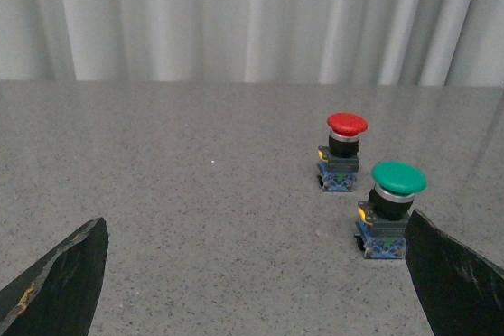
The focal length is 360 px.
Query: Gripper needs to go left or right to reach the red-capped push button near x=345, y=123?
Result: right
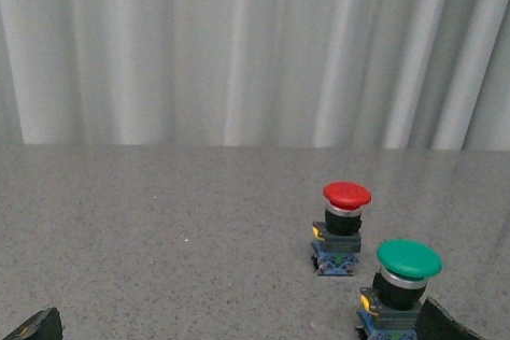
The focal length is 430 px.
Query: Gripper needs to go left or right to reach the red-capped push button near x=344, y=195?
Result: right
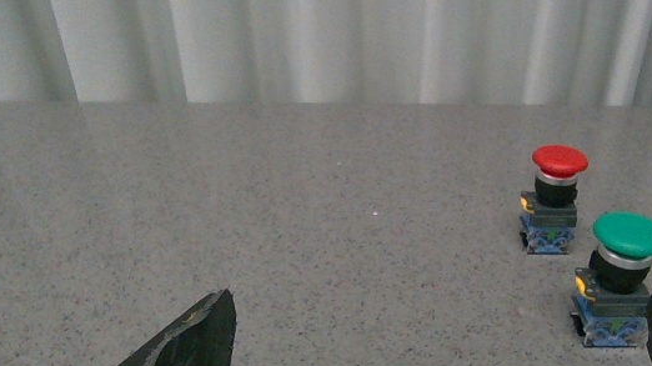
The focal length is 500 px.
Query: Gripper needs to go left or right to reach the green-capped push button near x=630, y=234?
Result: right
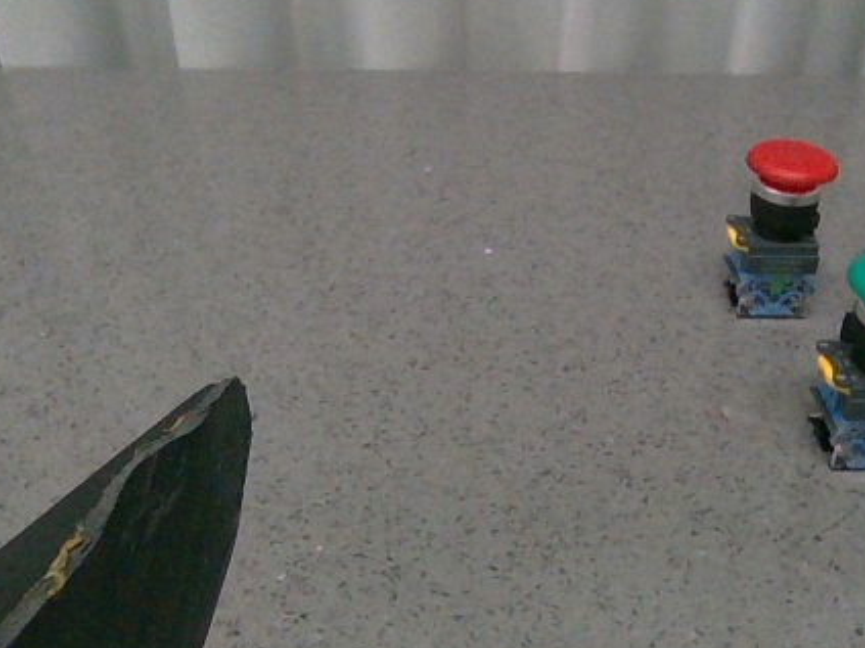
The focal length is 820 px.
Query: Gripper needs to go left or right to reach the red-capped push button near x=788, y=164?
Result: right
